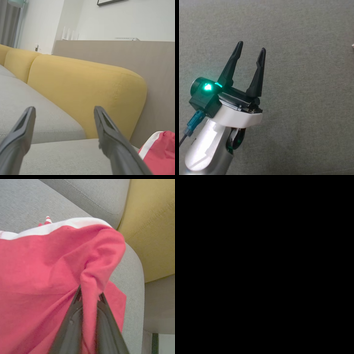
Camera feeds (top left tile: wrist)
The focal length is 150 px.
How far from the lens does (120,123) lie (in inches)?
30.40

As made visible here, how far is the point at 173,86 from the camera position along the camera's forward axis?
0.833 meters

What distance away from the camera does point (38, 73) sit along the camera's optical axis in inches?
52.61

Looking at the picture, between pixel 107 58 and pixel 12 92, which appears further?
pixel 107 58

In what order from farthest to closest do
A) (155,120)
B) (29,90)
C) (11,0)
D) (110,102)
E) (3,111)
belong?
(11,0), (29,90), (155,120), (110,102), (3,111)

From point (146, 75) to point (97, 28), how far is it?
983 mm

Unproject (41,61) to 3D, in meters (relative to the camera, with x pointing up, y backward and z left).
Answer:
(0.241, -1.349, 0.427)

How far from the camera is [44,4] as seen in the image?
7.220 ft

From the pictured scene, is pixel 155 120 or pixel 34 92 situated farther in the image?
pixel 34 92

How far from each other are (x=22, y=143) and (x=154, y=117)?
0.902 m

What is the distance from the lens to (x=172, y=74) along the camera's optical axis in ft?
2.771

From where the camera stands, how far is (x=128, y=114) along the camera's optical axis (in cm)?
80.1

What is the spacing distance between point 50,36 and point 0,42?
5.682 feet

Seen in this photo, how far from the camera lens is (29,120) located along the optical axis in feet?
0.270

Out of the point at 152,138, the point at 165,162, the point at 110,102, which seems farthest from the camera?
the point at 110,102

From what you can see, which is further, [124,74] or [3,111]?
[124,74]

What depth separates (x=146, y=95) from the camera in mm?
871

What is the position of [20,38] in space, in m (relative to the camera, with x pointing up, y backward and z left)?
(0.995, -2.860, 1.346)

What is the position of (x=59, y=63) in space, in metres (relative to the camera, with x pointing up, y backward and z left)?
(0.185, -1.133, 0.215)

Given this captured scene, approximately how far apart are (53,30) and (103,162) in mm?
1798

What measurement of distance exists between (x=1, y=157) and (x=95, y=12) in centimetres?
191.3

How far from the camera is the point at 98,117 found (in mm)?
96

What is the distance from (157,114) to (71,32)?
1.471 meters
